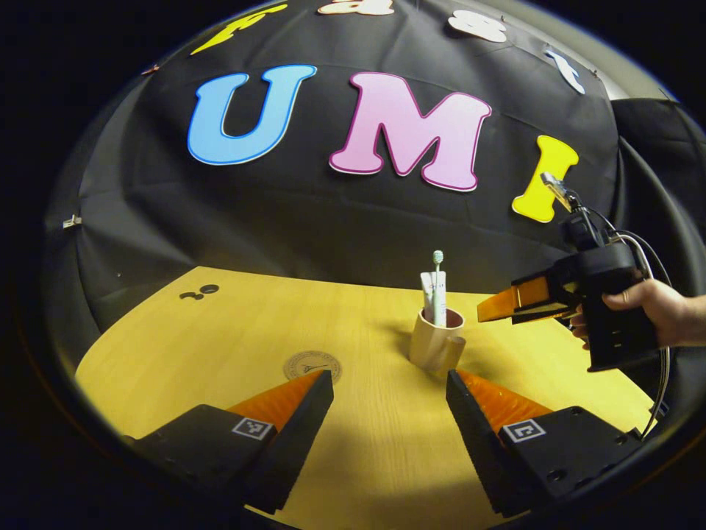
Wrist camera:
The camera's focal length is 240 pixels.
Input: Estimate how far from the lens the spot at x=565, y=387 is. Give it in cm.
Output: The spot at x=565, y=387 sits about 22.5 centimeters away.
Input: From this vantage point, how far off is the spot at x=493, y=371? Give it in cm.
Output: 30.5 centimeters from the camera.
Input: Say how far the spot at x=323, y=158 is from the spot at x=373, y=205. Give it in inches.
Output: Just about 7.0 inches.
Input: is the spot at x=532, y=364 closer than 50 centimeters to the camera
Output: Yep.
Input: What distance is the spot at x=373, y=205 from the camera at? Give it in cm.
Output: Roughly 54.9 centimeters.
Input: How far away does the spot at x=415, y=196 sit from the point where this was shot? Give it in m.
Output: That's 0.533 meters.
